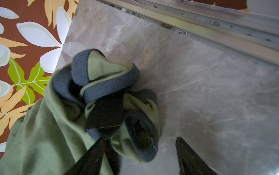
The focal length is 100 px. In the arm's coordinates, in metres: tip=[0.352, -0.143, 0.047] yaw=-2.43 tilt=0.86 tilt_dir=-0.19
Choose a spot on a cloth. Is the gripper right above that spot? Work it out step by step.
Cloth: pixel (38, 128)
Spot straight below the gripper: (155, 134)
Error right in the image ≈ -0.106 m
Error up in the image ≈ 0.008 m
Image right, in the arm's axes = (cos(yaw), sin(yaw)) = (cos(-2.43), sin(-2.43)) = (-0.757, -0.653)
Image up, in the arm's axes = (-sin(yaw), cos(yaw)) = (0.653, -0.757)
Move = error right · image right + error up · image up = -0.106 · (-0.757, -0.653) + 0.008 · (0.653, -0.757) = (0.085, 0.063) m
Goal = tip + move = (0.352, -0.143) + (0.085, 0.063) = (0.437, -0.080) m
Distance to move = √(0.085² + 0.063²) = 0.106 m
Lined up (within 0.02 m)? 0.106 ≥ 0.02, so no
